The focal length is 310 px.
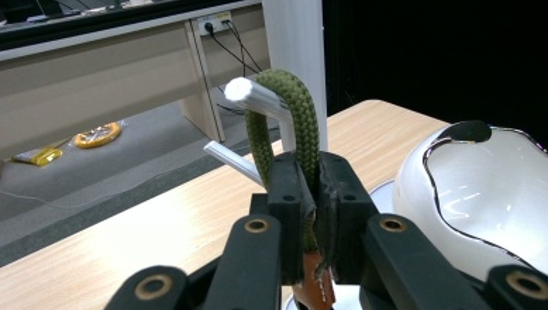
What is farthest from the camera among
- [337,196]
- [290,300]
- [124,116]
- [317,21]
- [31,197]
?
[31,197]

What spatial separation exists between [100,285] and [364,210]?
1.018 ft

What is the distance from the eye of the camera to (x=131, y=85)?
1.411m

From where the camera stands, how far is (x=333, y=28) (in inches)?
47.21

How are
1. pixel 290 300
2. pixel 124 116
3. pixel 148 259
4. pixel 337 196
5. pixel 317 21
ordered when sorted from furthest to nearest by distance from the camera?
pixel 124 116
pixel 148 259
pixel 290 300
pixel 317 21
pixel 337 196

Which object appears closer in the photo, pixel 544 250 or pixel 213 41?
pixel 544 250

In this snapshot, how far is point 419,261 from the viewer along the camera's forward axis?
5.9 centimetres

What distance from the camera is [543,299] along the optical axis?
0.169 feet

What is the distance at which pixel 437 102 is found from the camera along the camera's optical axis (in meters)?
1.045

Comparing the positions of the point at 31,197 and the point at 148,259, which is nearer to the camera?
the point at 148,259

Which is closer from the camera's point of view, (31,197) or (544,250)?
(544,250)

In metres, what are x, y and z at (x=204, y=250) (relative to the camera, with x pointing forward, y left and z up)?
(0.315, 0.071, -0.098)

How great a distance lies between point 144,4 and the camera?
94.3cm

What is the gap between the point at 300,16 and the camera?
0.099 meters

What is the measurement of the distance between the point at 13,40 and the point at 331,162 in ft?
3.509

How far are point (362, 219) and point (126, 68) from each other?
4.957ft

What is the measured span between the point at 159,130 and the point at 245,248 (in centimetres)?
215.0

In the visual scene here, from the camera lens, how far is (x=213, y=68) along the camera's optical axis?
5.143ft

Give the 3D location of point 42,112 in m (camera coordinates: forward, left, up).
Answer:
(1.278, 0.954, 0.178)

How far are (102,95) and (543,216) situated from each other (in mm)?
1524

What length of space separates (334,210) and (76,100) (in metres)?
1.532

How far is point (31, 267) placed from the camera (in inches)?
12.92

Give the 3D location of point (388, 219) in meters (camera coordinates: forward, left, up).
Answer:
(0.074, -0.028, -0.016)
